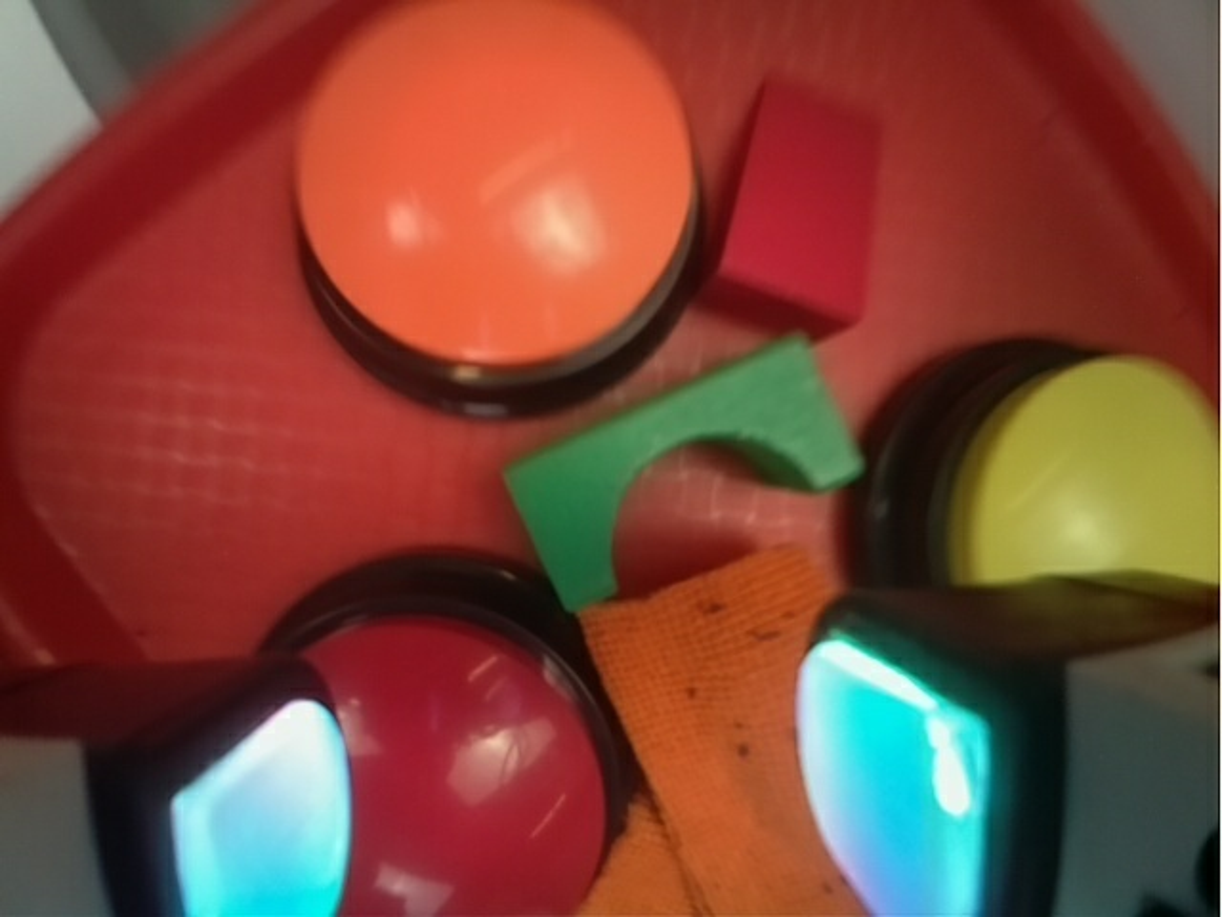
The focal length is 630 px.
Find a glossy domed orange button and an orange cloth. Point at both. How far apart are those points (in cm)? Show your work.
Glossy domed orange button: pixel (499, 180), depth ≈ 10.8 cm
Orange cloth: pixel (697, 660), depth ≈ 11.3 cm
Offset in the image plane ≈ 9.1 cm
Depth offset = 11.3 - 10.8 = 0.5 cm
Total distance = √(offset in the image plane² + depth offset²) = √(9.1² + 0.5²) = 9.1 cm
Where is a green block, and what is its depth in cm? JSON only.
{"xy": [766, 405], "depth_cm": 11.3}
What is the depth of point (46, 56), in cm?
14.2
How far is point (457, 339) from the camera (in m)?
0.11
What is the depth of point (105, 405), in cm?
13.6
